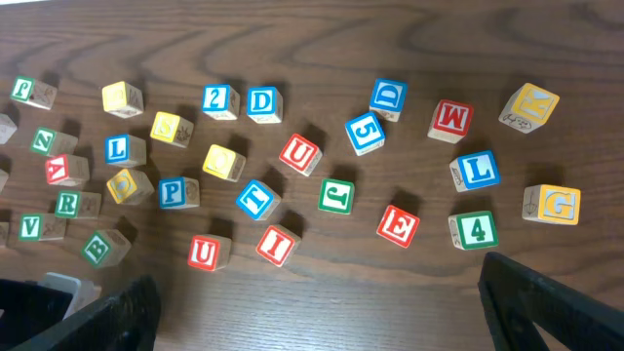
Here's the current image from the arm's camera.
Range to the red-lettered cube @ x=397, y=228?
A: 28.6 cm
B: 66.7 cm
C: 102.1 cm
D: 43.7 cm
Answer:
A: 28.6 cm
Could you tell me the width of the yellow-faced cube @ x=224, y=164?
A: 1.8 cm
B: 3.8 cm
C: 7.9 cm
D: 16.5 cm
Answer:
B: 3.8 cm
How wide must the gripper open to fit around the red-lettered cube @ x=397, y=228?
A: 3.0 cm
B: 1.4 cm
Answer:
A: 3.0 cm
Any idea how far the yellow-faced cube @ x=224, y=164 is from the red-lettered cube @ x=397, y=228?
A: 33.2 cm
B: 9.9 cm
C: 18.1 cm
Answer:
C: 18.1 cm
